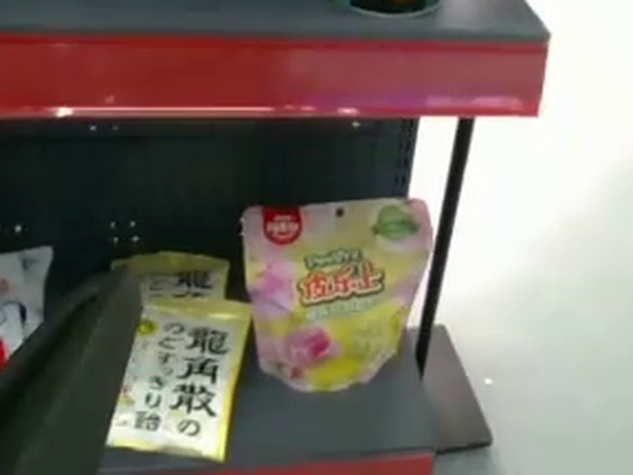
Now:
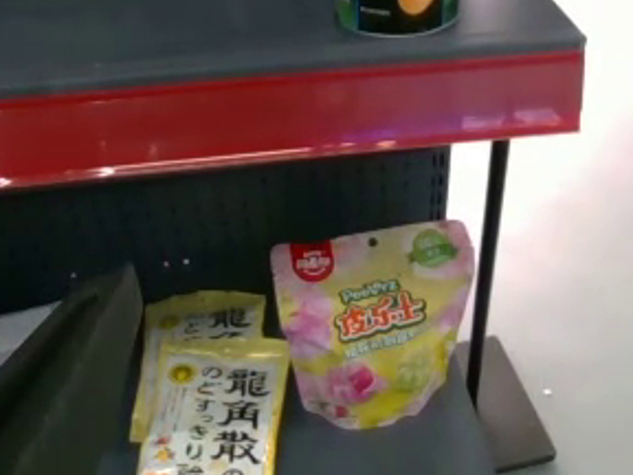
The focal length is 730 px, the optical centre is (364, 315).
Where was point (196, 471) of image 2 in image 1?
[154, 419]
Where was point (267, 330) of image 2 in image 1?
[229, 293]
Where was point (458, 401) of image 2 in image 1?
[406, 373]
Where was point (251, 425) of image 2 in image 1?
[210, 380]
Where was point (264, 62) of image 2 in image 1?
[262, 25]
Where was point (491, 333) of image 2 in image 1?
[439, 321]
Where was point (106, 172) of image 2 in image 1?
[108, 112]
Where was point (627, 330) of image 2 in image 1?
[568, 329]
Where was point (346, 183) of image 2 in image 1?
[316, 158]
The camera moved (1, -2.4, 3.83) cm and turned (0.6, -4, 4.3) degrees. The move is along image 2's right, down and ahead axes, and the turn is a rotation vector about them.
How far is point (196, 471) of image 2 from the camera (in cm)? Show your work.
Match in image 1: (154, 419)
Lens distortion: small
With the camera's turn undone = (154, 419) rotated by (-0.6, 4, -4.3) degrees = (216, 438)
Disparity in y = 438 − 471 = -33 px
Pixels from centre = 438 − 315 = 123 px
Depth = (focal length × move down − pixels from centre × move ahead) ÷ disparity = (730 × (-2.4) − 123 × 3.83) ÷ (-33) = (-1752 − 471.09) ÷ (-33) = -2223.09 ÷ (-33) = 67.4 cm
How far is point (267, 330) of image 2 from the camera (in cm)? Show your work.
Match in image 1: (229, 293)
Lens distortion: small
With the camera's turn undone = (229, 293) rotated by (-0.6, 4, -4.3) degrees = (280, 309)
Disparity in y = 309 − 330 = -21 px
Pixels from centre = 309 − 315 = -6 px
Depth = (focal length × move down − pixels from centre × move ahead) ÷ disparity = (730 × (-2.4) − (-6) × 3.83) ÷ (-21) = (-1752 − (-22.98)) ÷ (-21) = -1729.02 ÷ (-21) = 82.3 cm
